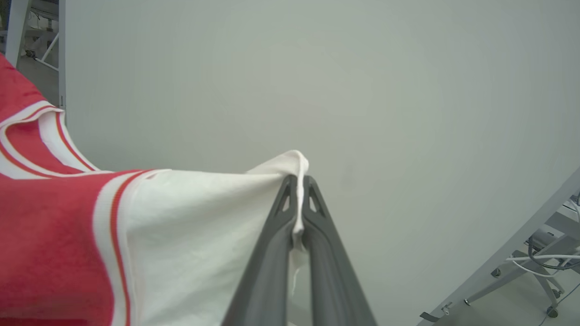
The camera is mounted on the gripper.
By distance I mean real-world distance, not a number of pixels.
How far do you reckon pixel (224,119) is from pixel (412,134)? Answer in a sentence.
It comes to 39.8cm.
Does pixel (248,151) appear deeper in the image than pixel (467,148)? Yes or no?
yes
i need the depth for pixel (224,119)
Answer in a sentence.
It's about 53.3cm away.
Which is farther away in this picture, pixel (138,83) or pixel (441,95)? Answer in a sentence.
It's pixel (138,83).
How far does pixel (442,92) lie from the point of view of this shot? Answer in a sentence.
That's 36.6cm.
What's the distance from my viewpoint to pixel (412,134)? Tell me briefly.
42.0cm, roughly.
Checking: how far is pixel (441,95) from pixel (467,148)? Answer in a sentence.
I'd say 10.2cm.
